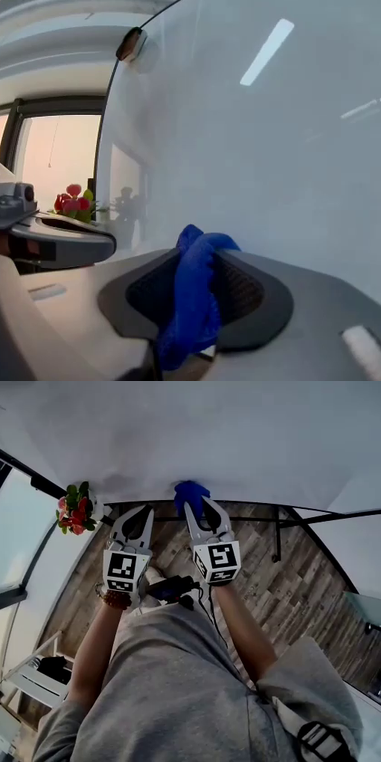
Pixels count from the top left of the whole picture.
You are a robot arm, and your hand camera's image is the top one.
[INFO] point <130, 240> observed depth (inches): 9.4
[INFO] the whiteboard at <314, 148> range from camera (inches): 3.8
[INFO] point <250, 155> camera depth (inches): 5.1
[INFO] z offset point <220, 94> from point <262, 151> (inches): 0.9
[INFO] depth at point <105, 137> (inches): 12.3
